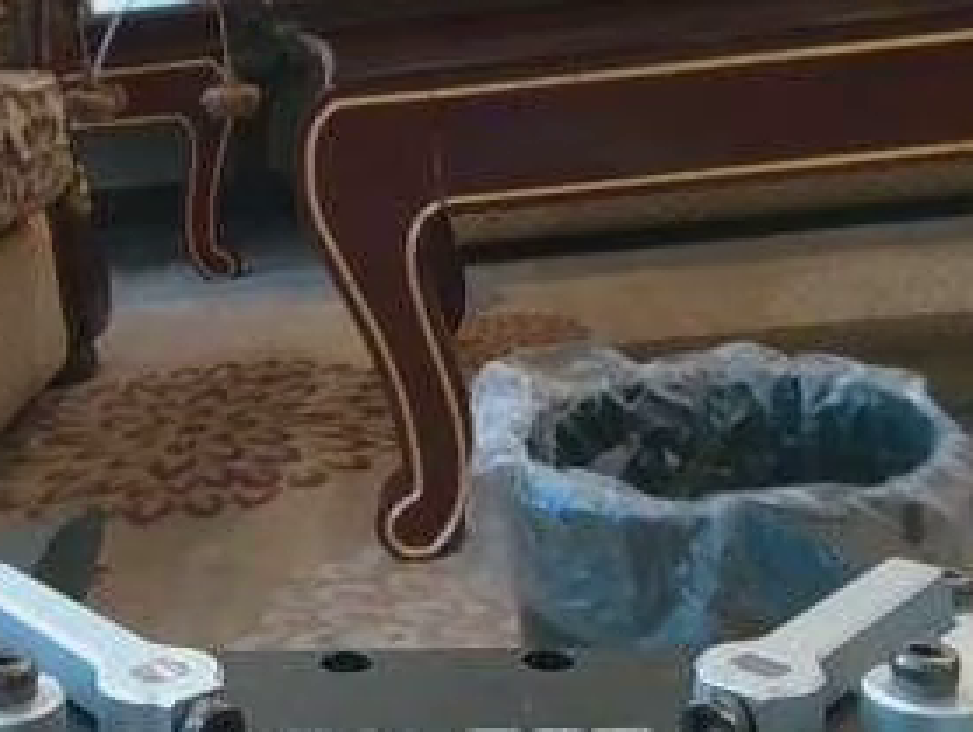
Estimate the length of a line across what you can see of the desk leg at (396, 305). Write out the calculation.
Actual size ≈ 39.6 cm
Edge pixels: (352, 111), (452, 548)
Size in the image = √((452 - 352)² + (548 - 111)²) = 448 px
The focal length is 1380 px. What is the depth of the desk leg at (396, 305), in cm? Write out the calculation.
Depth = focal length · actual size / size in the image = 1380 · 39.6 / 448 = 122.0 cm
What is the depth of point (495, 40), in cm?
113.2
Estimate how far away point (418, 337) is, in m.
1.187
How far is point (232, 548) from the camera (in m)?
1.288
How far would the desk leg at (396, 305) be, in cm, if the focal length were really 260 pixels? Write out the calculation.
Depth = focal length · actual size / size in the image = 260 · 39.6 / 448 = 23.0 cm
